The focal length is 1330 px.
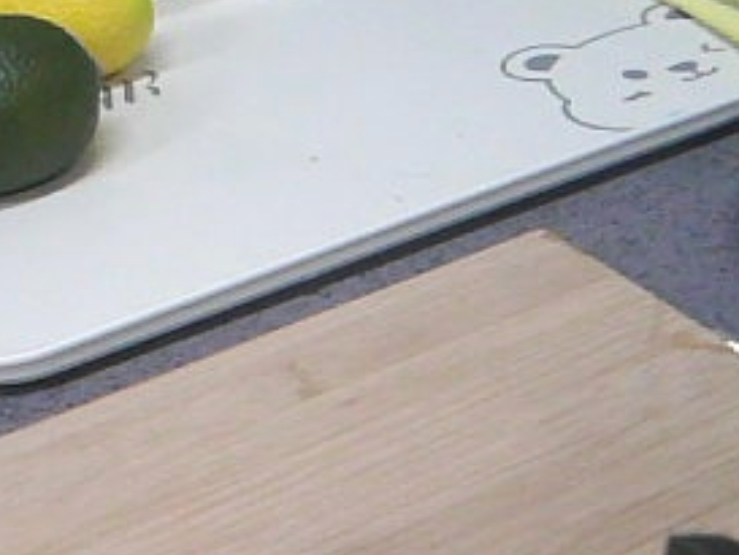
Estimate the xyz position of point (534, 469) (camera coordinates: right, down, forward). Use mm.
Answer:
(38, 45, 316)

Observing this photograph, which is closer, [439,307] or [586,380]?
[586,380]

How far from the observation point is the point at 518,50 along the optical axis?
1.809 ft

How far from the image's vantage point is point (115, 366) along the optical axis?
0.387 meters

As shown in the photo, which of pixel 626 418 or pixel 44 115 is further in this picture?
pixel 44 115

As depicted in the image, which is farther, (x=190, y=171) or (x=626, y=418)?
(x=190, y=171)

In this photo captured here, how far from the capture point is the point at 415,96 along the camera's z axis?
1.716 feet

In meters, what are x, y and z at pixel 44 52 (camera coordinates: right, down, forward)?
(-0.112, -0.078, 0.457)

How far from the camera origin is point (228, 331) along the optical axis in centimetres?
39.9

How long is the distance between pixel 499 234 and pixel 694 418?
0.409 ft

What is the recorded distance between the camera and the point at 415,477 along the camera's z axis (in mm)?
316

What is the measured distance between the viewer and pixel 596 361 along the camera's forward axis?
0.350 meters

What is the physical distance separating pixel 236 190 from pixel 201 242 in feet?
0.117

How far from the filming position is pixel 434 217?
0.432 meters

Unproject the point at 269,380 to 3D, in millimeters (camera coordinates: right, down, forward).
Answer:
(-27, 27, 353)

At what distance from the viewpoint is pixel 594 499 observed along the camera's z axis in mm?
306

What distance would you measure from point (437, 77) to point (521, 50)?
39 millimetres

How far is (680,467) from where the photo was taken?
314 millimetres

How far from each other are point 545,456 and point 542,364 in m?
0.037

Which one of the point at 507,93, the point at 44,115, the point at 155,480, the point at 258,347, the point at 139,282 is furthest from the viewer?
the point at 507,93

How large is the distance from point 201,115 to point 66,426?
8.32 inches

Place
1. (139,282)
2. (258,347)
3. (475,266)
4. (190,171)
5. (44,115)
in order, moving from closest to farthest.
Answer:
(258,347) < (475,266) < (139,282) < (44,115) < (190,171)

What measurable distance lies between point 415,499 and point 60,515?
0.277 ft
